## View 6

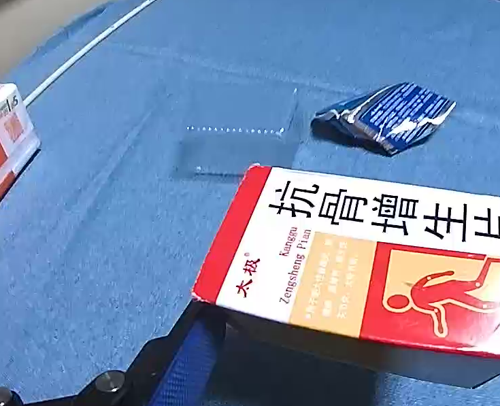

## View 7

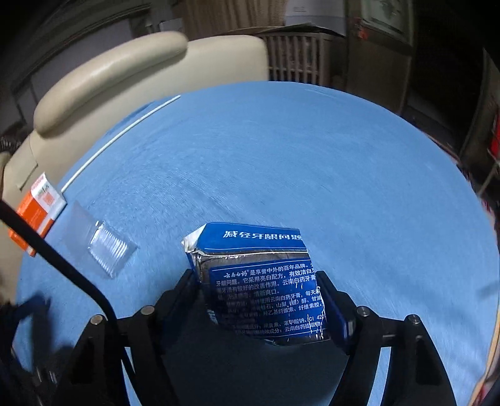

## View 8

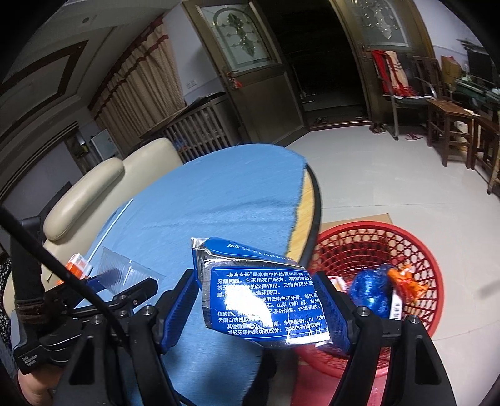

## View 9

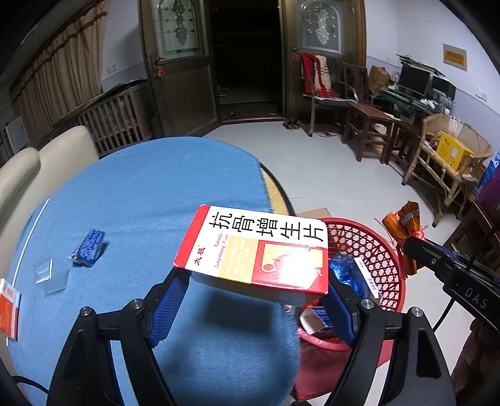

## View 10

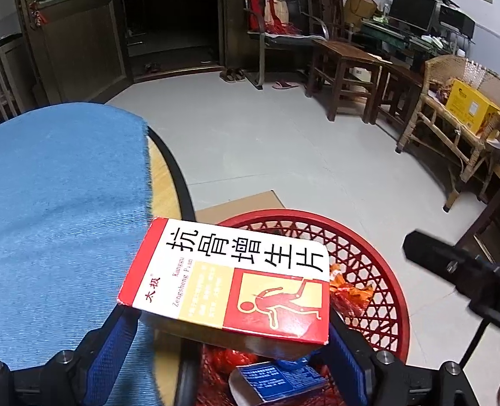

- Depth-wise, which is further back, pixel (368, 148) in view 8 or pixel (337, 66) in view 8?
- Pixel (337, 66) in view 8
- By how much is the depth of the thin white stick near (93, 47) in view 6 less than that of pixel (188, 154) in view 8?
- 1888 millimetres
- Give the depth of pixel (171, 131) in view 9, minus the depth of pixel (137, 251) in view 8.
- 1317 millimetres
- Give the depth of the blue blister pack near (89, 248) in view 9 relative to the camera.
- 237 millimetres
